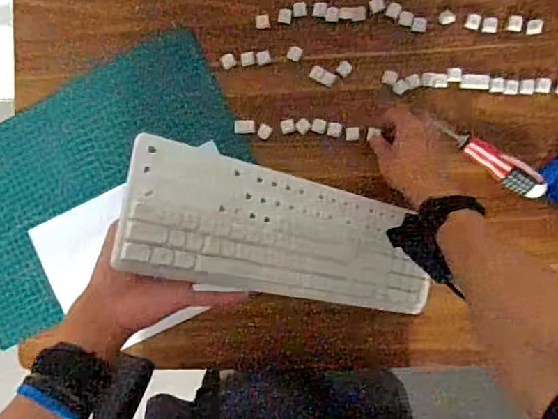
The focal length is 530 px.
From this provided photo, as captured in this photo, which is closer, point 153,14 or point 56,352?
point 56,352

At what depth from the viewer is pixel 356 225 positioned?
0.634m

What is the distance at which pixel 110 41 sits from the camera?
2.374 feet

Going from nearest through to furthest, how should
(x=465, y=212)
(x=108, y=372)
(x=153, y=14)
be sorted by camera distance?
(x=108, y=372)
(x=465, y=212)
(x=153, y=14)

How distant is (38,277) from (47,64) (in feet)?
1.009

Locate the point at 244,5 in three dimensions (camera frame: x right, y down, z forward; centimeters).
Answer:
(-5.1, -28.4, 73.5)

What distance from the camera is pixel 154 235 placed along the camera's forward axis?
481 millimetres

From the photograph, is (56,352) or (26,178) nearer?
(56,352)

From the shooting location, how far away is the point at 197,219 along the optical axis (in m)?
0.506

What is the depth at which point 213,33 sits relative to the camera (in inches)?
28.69

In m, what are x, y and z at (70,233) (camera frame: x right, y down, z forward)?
(-0.302, 0.035, 0.730)

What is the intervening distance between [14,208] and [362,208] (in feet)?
1.611

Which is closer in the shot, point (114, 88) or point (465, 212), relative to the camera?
point (465, 212)

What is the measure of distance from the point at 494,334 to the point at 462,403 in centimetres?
9.3

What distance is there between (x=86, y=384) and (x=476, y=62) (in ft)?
2.112

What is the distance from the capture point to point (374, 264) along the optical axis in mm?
655

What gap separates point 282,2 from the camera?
738 mm

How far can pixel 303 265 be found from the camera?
0.589m

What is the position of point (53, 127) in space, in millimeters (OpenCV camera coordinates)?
(-327, -119, 734)

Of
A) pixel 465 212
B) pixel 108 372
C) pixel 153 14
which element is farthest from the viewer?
pixel 153 14

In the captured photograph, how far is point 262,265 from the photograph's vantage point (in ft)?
1.823

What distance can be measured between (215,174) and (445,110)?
0.377 m

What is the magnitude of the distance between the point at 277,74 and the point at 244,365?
0.393m
